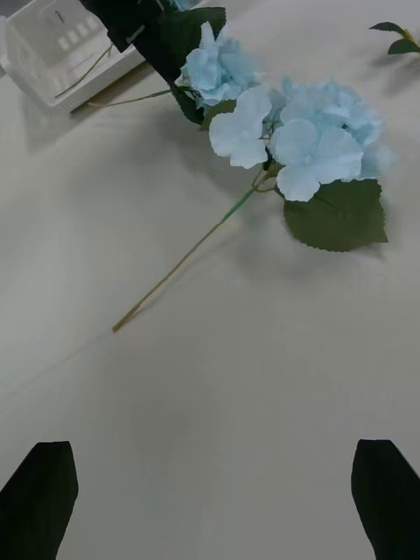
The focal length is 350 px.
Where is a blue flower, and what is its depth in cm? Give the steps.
Position in the image: (240, 135)
Edges: (236, 166), (242, 94)
Apparent size = sqrt((242 - 236)^2 + (166 - 94)^2) = 72 px
Actual size: about 5.8 cm
Depth = focal length * actual size / apparent size = 350 * 5.8 / 72 = 28.2 cm
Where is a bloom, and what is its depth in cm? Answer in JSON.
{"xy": [220, 68], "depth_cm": 34.4}
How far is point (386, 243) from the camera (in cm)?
28.7
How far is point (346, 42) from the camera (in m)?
0.428
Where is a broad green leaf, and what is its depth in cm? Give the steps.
Position in the image: (340, 216)
Edges: (287, 223), (382, 211)
Apparent size = sqrt((382 - 287)^2 + (223 - 211)^2) = 96 px
Actual size: about 8.3 cm
Depth = focal length * actual size / apparent size = 350 * 8.3 / 96 = 30.3 cm
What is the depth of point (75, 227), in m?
0.462
